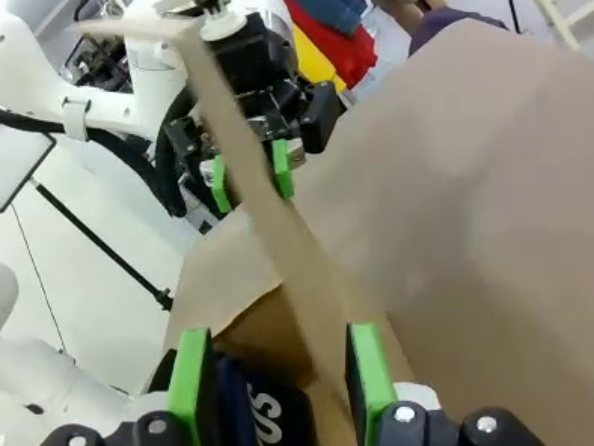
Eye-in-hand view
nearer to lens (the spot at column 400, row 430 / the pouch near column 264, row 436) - the spot at column 400, row 430
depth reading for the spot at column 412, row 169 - 0.55 meters
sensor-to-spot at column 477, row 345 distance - 0.33 meters
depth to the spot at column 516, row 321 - 0.32 meters
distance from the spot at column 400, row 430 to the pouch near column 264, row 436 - 0.24 meters
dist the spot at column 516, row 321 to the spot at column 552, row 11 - 2.06 meters
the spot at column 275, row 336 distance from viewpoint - 0.40 meters
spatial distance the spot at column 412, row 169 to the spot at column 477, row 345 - 0.26 meters
